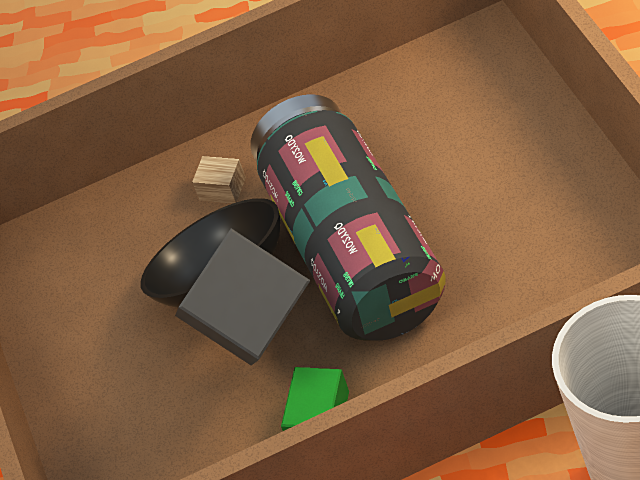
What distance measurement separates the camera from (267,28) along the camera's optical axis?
3.246 feet

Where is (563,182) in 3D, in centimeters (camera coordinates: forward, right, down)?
(94.8, 14.4, -3.4)

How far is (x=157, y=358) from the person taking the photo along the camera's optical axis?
0.929m

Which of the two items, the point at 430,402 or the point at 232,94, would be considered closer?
the point at 430,402

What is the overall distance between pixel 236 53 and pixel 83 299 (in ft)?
0.586

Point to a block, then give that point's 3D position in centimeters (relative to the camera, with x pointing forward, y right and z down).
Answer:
(219, 179), at (98.0, -6.1, -3.7)

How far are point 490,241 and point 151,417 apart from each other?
22.0 cm

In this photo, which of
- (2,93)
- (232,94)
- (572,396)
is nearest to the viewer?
(572,396)

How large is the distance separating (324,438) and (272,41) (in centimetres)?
30.2

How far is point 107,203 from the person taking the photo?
3.318ft

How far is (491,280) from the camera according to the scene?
3.004 ft

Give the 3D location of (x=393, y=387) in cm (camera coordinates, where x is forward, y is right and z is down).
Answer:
(79.9, 3.7, 7.3)

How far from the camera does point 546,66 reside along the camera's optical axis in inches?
39.66

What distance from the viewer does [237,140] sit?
1.022 metres

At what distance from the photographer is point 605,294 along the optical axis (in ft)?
2.648

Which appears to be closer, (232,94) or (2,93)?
(232,94)

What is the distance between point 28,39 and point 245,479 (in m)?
0.452

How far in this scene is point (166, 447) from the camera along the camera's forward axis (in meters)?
0.890
